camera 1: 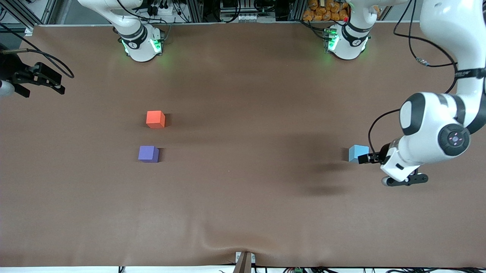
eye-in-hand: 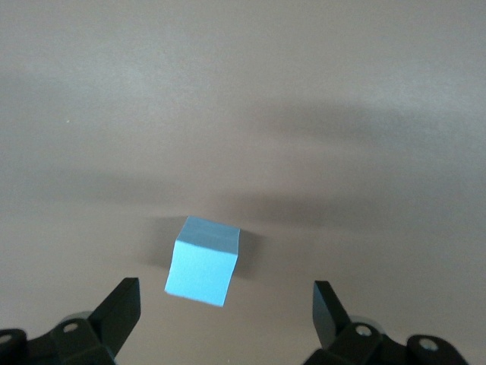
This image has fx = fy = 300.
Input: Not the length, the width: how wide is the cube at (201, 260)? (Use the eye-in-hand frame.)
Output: 60 mm
